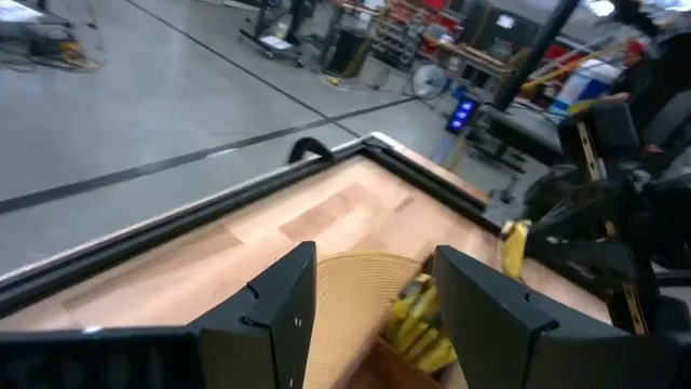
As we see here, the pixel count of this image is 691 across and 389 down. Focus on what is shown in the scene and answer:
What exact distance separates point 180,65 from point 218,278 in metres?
3.215

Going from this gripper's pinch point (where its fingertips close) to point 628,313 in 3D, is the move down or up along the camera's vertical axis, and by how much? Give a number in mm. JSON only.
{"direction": "down", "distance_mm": 70}

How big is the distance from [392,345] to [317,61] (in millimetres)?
4475

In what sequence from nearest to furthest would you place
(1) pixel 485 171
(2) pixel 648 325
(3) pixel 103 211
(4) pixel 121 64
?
(2) pixel 648 325
(3) pixel 103 211
(4) pixel 121 64
(1) pixel 485 171

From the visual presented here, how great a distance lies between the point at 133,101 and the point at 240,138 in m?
0.722

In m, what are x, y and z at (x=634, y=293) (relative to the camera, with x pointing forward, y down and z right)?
(0.254, 0.070, 0.210)

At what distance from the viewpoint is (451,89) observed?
175.10 inches

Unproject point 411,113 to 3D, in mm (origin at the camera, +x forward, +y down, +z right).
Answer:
(4223, -1010, 765)

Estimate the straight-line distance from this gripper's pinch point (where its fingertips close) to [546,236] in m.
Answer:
0.208

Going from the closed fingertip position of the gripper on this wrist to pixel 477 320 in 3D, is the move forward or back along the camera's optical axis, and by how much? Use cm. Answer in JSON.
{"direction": "back", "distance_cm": 3.0}

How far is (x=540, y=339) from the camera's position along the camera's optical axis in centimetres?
5.8

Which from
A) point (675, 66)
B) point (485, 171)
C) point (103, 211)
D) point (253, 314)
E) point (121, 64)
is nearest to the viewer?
point (253, 314)

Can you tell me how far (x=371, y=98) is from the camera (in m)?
4.179

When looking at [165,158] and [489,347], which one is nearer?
[489,347]

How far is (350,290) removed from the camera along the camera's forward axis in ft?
1.356

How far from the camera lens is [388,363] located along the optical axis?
12.95 inches

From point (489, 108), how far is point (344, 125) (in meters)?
2.298

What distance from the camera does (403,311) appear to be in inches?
13.69

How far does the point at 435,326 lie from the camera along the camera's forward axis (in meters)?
0.330

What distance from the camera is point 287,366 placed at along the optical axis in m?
0.073

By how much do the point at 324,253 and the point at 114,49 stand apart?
3242 millimetres

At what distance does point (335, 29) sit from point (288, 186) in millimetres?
4047

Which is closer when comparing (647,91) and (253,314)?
(253,314)

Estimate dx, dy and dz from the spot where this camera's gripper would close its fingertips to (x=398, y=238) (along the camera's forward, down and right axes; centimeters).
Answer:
(43.1, 4.3, 6.8)

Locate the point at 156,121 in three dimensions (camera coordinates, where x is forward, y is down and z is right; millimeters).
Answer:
(2188, -479, -1213)

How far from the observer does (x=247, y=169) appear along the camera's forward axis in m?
2.135

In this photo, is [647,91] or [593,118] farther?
[647,91]
